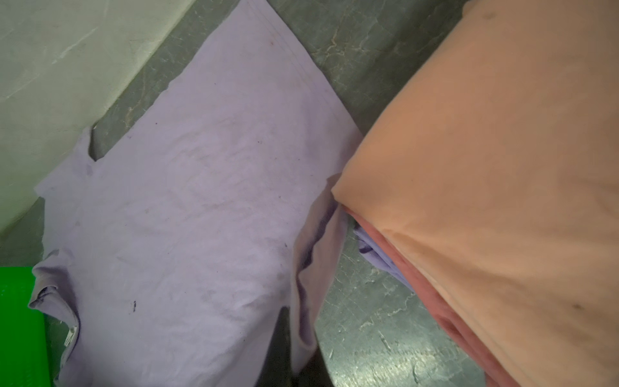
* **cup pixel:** no cup in view
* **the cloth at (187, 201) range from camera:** 313 millimetres
